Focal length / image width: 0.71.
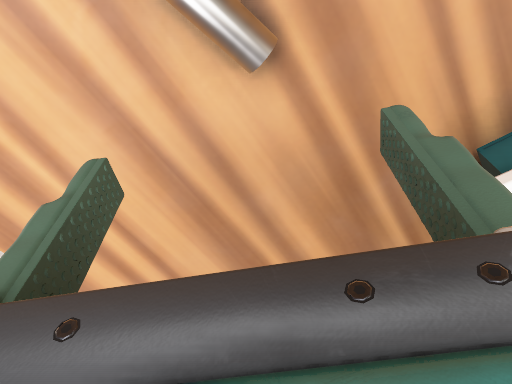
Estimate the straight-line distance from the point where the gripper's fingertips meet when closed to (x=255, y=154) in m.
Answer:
0.098

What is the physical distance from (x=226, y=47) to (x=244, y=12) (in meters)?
0.019

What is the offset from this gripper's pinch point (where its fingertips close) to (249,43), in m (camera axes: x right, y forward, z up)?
(0.002, 0.033, 0.060)

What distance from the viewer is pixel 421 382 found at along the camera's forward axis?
45 millimetres

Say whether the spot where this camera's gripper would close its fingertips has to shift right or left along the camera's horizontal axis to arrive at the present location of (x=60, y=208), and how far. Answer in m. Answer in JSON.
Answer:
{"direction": "left", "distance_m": 0.060}

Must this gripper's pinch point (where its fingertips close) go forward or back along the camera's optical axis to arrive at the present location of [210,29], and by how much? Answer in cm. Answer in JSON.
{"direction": "forward", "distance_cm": 3.1}

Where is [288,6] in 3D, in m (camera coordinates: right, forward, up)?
(0.018, 0.197, 0.100)

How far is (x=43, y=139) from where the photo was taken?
24.1cm

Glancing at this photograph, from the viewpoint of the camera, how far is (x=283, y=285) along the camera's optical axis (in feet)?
0.206

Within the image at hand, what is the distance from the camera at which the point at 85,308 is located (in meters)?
0.067

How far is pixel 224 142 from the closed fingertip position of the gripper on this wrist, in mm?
95

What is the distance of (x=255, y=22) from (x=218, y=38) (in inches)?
0.80

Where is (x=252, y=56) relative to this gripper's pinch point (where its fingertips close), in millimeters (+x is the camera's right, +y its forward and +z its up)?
(3, 37, 54)

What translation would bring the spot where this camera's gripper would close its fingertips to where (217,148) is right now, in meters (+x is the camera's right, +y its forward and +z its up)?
(-0.021, 0.094, 0.014)

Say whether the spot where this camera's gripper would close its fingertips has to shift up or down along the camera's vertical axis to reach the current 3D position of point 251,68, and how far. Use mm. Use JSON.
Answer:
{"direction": "up", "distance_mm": 50}

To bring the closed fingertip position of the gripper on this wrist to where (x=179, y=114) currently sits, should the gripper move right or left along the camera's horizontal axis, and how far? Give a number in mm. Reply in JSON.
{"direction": "left", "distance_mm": 43}

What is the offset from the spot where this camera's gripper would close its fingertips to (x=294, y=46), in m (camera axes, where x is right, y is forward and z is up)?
(0.027, 0.057, 0.068)

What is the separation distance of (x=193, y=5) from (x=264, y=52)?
0.041m

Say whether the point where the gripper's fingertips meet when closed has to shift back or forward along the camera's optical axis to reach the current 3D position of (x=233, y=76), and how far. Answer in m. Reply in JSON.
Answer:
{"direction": "forward", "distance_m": 0.067}

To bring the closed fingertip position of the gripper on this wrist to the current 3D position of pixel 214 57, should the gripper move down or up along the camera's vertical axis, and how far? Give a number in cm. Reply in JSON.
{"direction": "up", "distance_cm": 6.2}
